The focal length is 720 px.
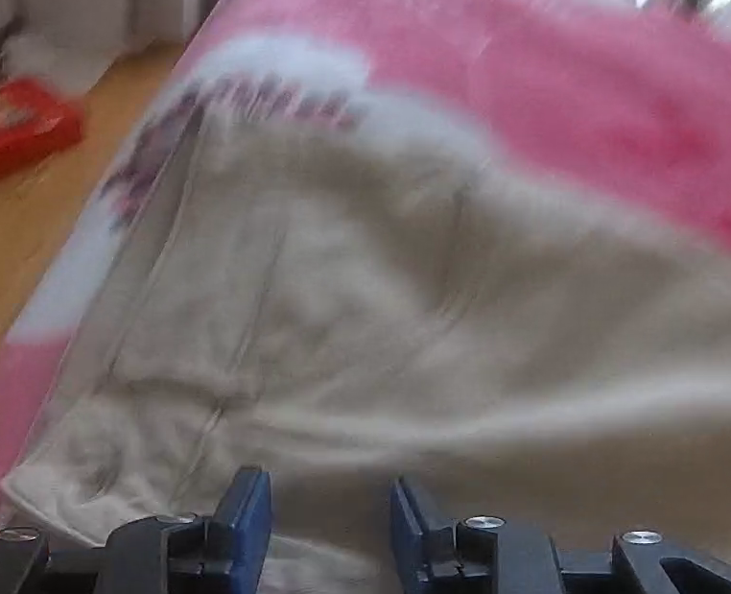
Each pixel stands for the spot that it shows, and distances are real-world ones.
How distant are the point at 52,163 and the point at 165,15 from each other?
486 mm

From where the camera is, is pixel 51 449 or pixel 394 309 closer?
pixel 51 449

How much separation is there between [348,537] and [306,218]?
0.12 meters

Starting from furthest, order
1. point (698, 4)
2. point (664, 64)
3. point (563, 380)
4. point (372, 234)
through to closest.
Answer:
point (698, 4) > point (664, 64) > point (372, 234) > point (563, 380)

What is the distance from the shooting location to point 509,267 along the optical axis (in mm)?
226

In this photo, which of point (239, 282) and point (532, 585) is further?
point (239, 282)

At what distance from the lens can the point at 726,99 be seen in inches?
19.17

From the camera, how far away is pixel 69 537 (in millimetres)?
140

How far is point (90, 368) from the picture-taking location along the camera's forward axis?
19.5 centimetres

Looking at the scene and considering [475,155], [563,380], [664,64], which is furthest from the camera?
[664,64]

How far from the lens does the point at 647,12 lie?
23.18 inches

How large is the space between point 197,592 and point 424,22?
16.02 inches

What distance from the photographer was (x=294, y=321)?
8.18 inches

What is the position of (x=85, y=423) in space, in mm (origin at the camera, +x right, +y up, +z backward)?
(-75, -34, -177)

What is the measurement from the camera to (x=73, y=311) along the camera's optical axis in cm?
22.2

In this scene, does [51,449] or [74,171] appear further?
[74,171]

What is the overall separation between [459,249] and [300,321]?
0.06 m

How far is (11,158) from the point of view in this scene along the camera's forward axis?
1011 millimetres

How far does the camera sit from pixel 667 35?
554mm

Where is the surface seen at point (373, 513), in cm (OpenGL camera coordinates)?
(0.2, -4.8, -15.2)

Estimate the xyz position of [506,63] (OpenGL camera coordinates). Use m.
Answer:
(0.087, 0.142, -0.409)

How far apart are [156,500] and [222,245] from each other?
9.8 cm

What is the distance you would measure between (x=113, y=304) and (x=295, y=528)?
0.10 meters
